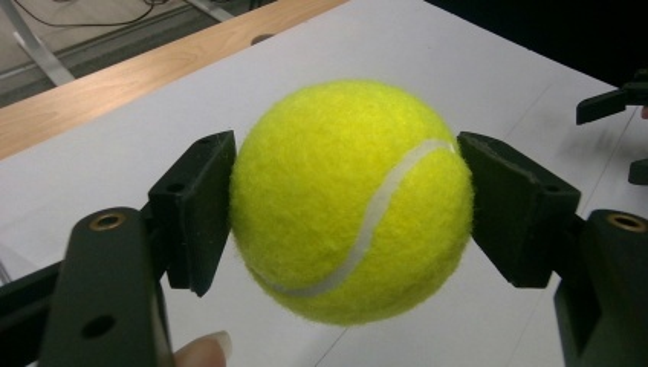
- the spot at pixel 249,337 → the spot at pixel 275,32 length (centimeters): 42.2
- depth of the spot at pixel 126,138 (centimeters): 30.7
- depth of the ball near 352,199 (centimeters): 7.6
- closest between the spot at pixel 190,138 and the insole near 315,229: Not visible
